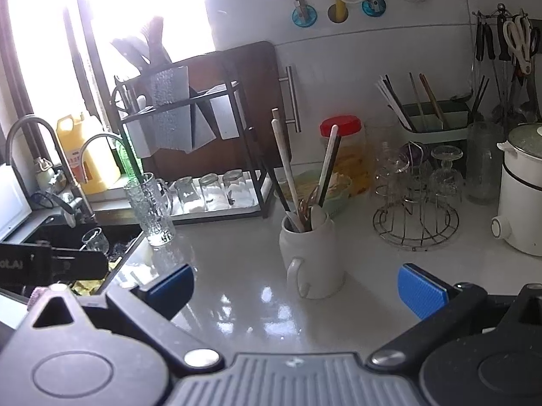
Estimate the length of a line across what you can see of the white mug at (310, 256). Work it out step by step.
Actual size ≈ 7.9 cm
Edge pixels: (283, 261), (337, 252)
Apparent size = √((337 - 283)² + (261 - 252)²) = 55 px
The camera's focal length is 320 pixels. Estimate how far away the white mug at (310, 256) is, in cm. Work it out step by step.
Distance from the camera = focal length · actual size / apparent size = 320 · 7.9 / 55 = 46.0 cm
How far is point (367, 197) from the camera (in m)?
0.71
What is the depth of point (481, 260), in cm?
45.3
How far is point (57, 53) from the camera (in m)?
0.85
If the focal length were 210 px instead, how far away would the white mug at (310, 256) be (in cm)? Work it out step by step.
Distance from the camera = focal length · actual size / apparent size = 210 · 7.9 / 55 = 30.2 cm
